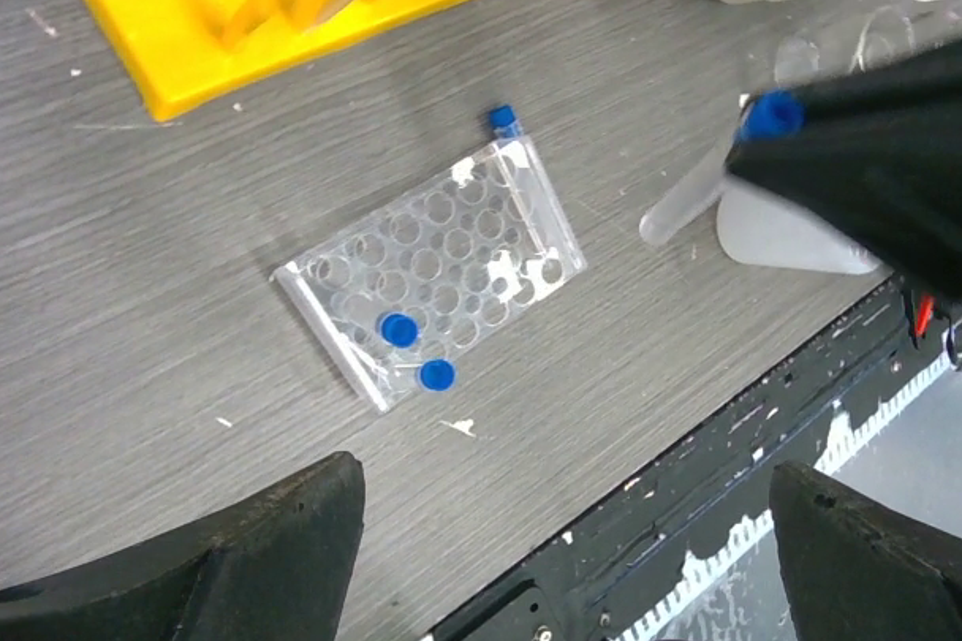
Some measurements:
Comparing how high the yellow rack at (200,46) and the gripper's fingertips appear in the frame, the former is higher.
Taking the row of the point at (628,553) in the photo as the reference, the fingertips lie above it.
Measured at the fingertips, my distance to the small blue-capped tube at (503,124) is 25 centimetres.
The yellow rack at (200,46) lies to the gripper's left.
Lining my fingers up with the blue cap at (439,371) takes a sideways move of 5 centimetres left.
